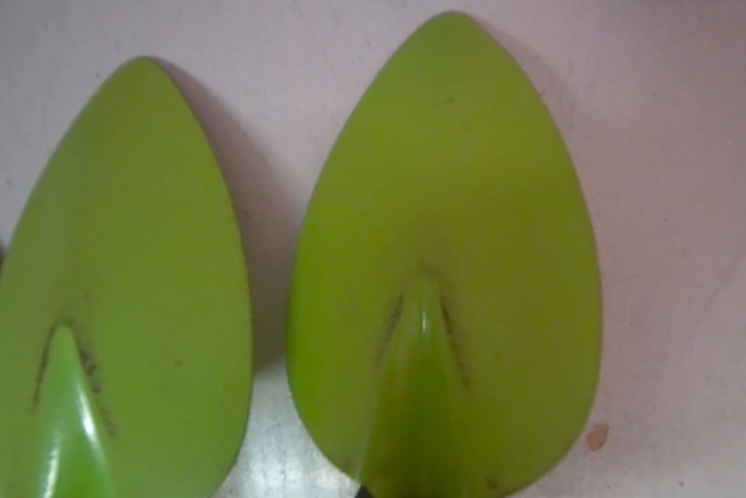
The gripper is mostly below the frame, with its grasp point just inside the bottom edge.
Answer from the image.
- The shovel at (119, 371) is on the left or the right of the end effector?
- left
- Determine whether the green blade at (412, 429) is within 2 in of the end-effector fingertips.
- yes
